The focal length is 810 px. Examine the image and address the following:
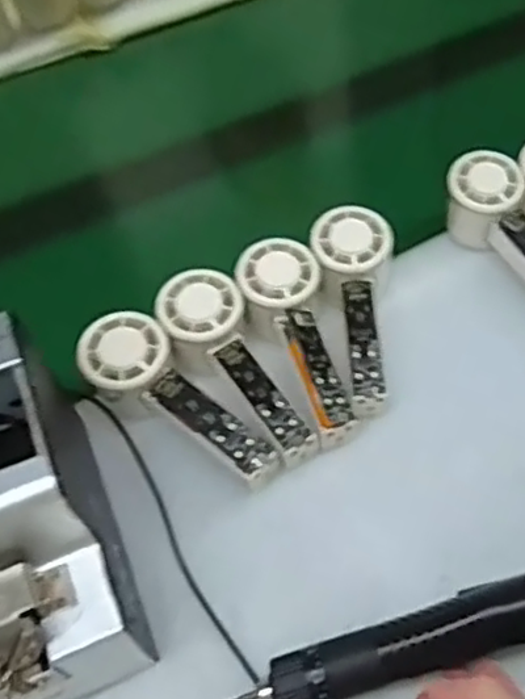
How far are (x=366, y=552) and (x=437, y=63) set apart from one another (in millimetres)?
548

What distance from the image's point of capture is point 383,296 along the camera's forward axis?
615 millimetres

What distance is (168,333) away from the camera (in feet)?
1.82

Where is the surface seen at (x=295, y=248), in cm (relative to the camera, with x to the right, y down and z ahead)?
(2.7, -7.1, 58.2)

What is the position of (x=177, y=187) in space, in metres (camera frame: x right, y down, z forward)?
(-0.073, -0.149, 0.773)

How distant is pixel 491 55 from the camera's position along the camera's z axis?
82.8cm

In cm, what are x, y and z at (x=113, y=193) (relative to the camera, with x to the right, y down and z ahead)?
(-12.8, -13.8, 76.0)

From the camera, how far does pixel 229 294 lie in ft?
1.86

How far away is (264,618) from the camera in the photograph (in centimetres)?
49.1

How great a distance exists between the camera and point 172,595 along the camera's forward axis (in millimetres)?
506

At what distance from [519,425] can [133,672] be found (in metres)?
0.29

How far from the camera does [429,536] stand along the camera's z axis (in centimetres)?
50.8

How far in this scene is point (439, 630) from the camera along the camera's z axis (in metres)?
0.44

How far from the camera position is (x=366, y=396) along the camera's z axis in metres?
0.55

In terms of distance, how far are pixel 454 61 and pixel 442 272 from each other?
335 mm

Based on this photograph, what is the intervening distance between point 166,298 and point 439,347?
0.20m
